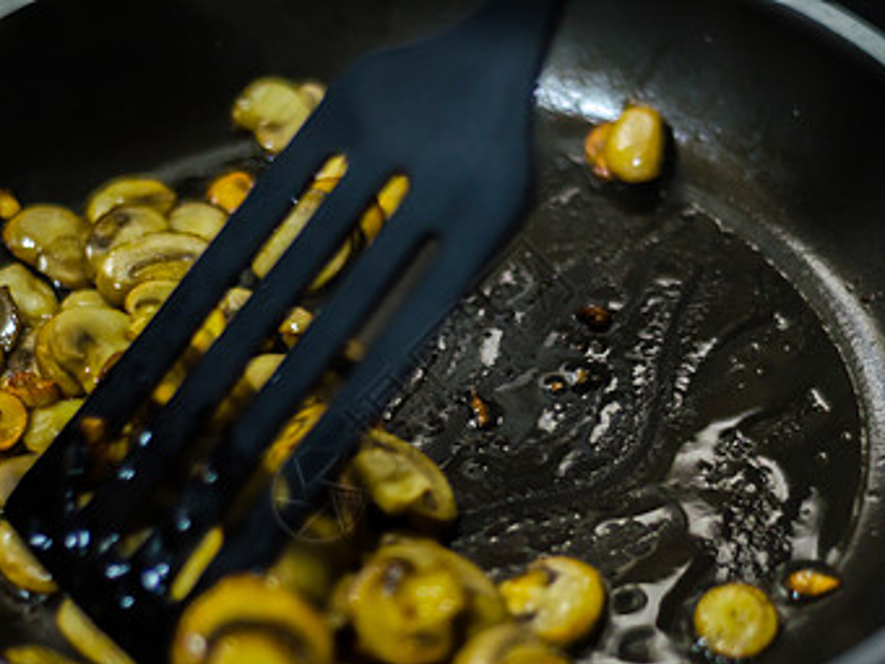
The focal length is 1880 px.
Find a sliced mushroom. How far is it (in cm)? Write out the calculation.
Pixel: (251, 644)
Edges: (175, 636), (331, 649)
Apparent size = sqrt((331 - 175)^2 + (649 - 636)^2) = 157 px
Physical size: about 3.0 cm
Depth = focal length * physical size / apparent size = 1880 * 3.0 / 157 = 35.9 cm
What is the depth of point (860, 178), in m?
0.48
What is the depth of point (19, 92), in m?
0.50
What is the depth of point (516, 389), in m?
0.45
